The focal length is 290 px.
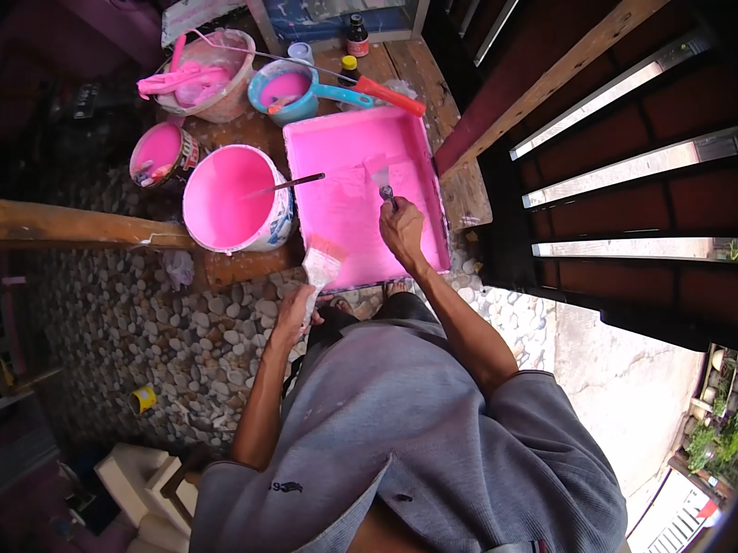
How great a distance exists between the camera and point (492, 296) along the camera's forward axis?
136.2cm

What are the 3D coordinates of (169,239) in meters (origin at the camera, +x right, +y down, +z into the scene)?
(-0.381, -0.075, 0.445)

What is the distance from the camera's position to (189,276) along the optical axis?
54.5cm

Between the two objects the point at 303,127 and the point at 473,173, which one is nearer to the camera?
the point at 303,127

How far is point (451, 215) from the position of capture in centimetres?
59.9

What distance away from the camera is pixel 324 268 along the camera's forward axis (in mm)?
511

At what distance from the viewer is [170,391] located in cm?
134.6

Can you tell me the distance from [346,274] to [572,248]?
1.665m

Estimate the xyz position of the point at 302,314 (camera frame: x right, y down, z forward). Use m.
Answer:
(-0.107, 0.061, 0.444)

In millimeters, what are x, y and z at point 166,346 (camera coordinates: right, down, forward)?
(-1180, 408, 1313)

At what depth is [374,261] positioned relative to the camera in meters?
0.558

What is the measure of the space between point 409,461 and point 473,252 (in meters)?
1.253

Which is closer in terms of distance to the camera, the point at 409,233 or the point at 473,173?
the point at 409,233

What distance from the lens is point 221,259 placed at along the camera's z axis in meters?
0.586

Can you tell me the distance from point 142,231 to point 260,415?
13.83 inches

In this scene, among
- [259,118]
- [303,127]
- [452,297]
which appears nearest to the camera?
[452,297]

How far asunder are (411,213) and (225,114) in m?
0.495

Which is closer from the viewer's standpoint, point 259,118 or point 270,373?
point 270,373

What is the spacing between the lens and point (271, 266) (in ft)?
1.933

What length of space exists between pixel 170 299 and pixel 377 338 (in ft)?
4.817

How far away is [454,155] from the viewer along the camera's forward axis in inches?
16.01

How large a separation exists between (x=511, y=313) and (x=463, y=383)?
1.263m

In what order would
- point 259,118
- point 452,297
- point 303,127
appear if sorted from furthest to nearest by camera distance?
point 259,118, point 303,127, point 452,297
